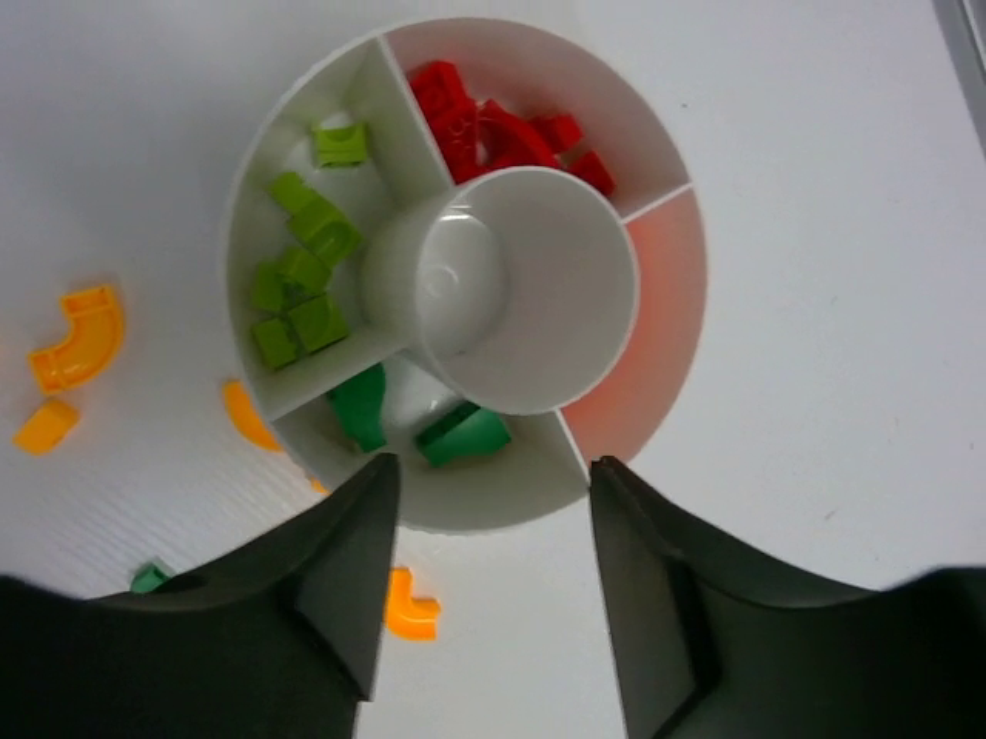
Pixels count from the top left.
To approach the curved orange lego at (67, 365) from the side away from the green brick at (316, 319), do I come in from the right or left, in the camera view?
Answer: left
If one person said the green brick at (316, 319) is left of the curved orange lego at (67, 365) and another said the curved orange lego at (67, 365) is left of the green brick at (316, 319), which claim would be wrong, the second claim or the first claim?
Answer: the first claim
